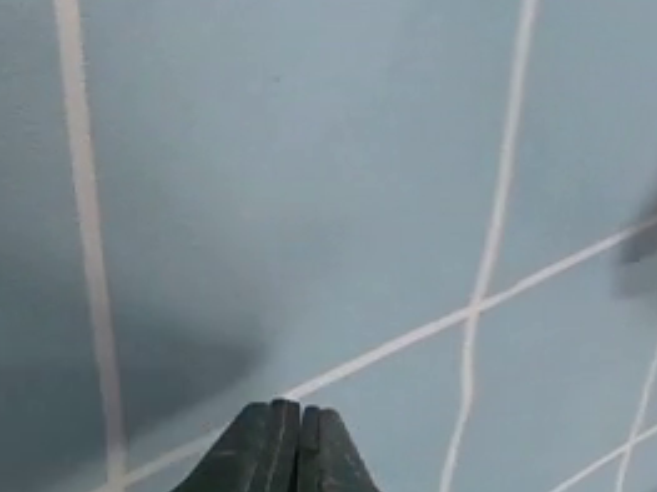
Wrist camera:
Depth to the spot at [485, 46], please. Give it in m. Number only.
0.166

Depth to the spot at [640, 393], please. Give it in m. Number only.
0.275

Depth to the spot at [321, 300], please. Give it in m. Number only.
0.167

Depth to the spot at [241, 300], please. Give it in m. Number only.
0.154

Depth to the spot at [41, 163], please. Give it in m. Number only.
0.121

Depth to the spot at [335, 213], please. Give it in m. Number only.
0.160

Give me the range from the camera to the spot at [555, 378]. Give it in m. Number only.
0.236

